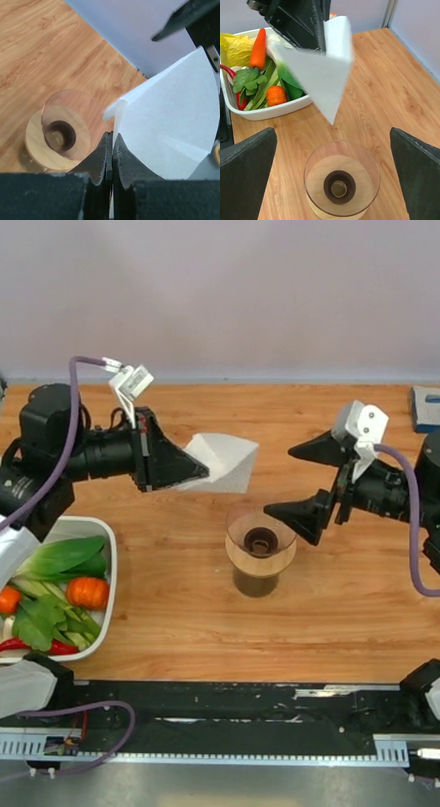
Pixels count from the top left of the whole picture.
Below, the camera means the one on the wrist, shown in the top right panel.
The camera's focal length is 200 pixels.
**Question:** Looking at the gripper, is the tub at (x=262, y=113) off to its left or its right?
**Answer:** The tub at (x=262, y=113)? left.

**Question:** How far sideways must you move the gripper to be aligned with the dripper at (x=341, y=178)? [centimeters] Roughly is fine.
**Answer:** Something like 2 centimeters right.

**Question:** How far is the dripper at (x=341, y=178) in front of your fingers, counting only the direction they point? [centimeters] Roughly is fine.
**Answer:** 5 centimeters ahead.

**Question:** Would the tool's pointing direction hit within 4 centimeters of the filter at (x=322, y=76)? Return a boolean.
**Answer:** true

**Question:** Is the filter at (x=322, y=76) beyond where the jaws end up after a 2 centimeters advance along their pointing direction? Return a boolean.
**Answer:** true

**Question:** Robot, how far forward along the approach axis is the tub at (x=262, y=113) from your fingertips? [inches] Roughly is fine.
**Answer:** The tub at (x=262, y=113): 9 inches.

